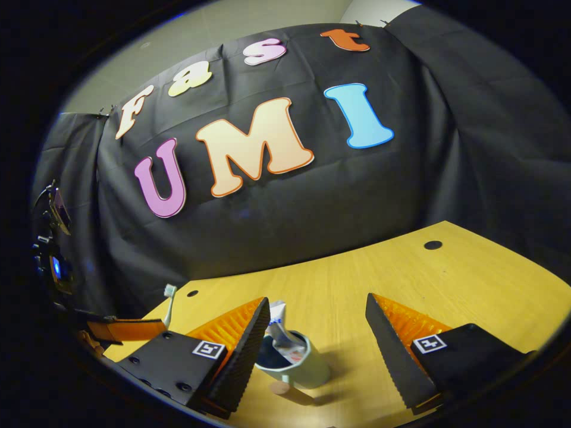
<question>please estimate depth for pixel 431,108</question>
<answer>455 mm.</answer>
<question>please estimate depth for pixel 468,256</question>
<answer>252 mm.</answer>
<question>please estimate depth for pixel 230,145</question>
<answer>632 mm.</answer>
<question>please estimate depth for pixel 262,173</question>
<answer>636 mm.</answer>
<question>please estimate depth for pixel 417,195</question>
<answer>545 mm.</answer>
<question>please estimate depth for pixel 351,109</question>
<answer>545 mm.</answer>
